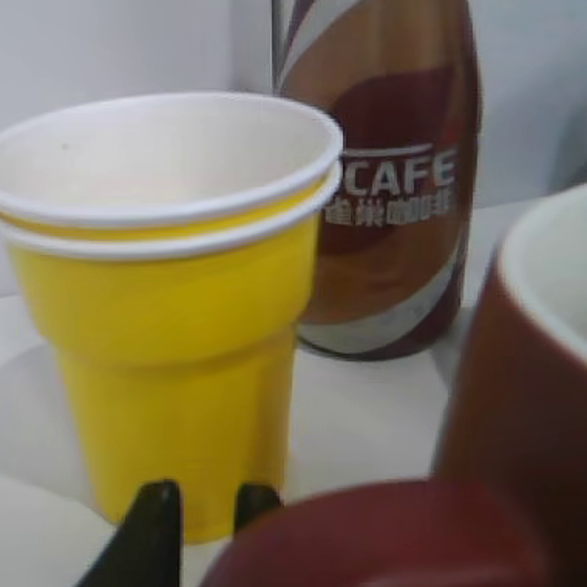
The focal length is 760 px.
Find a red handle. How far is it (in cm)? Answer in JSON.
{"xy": [365, 556], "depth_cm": 6.7}
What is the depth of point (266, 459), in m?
0.17
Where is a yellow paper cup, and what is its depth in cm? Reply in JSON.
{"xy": [155, 220], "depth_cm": 11.8}
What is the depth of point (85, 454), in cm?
17.0
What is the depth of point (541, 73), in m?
0.29
